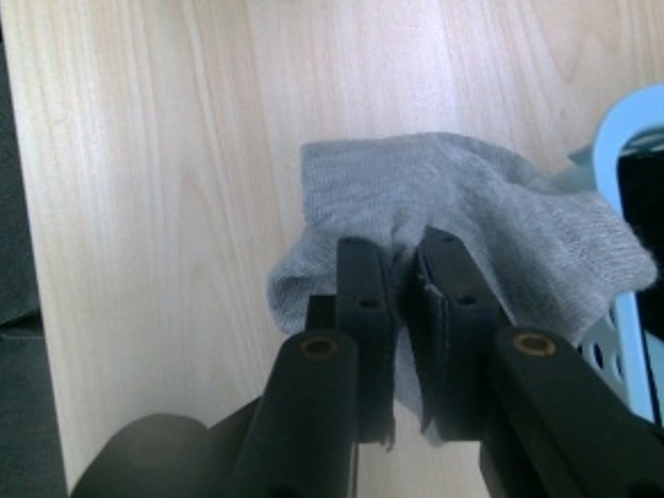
Is the blue basket at pixel column 621, row 137 more than 9cm from where the picture was taken? Write 1 for yes and 0 for no. 1
how far away is point column 14, row 98 from the camera in this shot 22.1cm
How long would a straight line from point column 349, row 17 to point column 69, row 21 be? 12.3cm
How far away does point column 383, row 135 sit from the point where this was shot? 20.9cm
Does point column 367, row 103 sit beyond the 30cm mark from the camera? Write 1 for yes and 0 for no. 0
